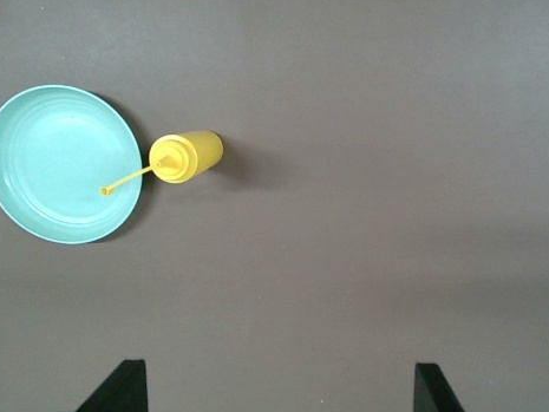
How far off is the surface at x=25, y=233 from whoever took this picture? Measure in cm. A rough figure will do. Digits only.
Answer: 64
Find the depth of the surface at x=487, y=189. Measure in cm. A rough figure will do. Digits only.
Answer: 56
Is distance camera to the surface at x=389, y=365 smaller than 88 centimetres?
Answer: Yes
Give me the depth of the surface at x=247, y=273. Measure in cm. A rough figure will do. Digits only.
Answer: 62
Check: the surface at x=17, y=117 nearer than 30 centimetres to camera?
Answer: No
I'd like the distance from the camera to the surface at x=422, y=281. Measure in cm. A rough figure will do. Digits only.
Answer: 60
